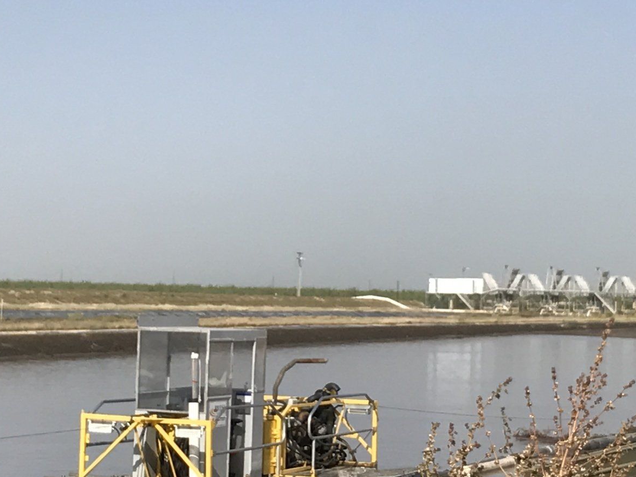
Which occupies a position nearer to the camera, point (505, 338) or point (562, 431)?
point (562, 431)

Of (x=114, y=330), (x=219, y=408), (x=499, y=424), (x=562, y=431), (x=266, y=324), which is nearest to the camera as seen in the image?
(x=562, y=431)

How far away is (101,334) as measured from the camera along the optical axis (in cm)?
4907

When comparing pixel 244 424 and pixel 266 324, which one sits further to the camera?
pixel 266 324

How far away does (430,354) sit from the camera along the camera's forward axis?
172 ft

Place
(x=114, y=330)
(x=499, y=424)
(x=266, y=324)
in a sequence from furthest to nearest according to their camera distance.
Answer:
(x=266, y=324) > (x=114, y=330) > (x=499, y=424)

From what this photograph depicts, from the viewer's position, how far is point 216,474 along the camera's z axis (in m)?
14.8

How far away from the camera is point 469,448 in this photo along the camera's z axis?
554 centimetres

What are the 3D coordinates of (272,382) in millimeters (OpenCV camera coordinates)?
(-1228, 3856, 33496)

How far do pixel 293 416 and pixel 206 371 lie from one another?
2.01m

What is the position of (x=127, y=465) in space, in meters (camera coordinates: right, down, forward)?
(-2.88, 3.42, 18.86)

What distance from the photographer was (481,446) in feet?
67.9

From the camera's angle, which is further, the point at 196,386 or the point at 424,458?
the point at 196,386

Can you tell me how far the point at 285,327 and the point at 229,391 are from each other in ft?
168

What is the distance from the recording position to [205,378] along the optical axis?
49.0 feet

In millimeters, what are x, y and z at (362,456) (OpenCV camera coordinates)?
(708, 3501, 20111)

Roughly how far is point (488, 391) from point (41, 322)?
27057 mm

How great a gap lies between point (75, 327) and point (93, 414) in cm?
3970

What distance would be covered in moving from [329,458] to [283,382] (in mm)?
16593

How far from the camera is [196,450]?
571 inches

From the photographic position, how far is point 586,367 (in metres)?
44.0

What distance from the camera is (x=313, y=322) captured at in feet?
244

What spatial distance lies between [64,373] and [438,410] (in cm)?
1233
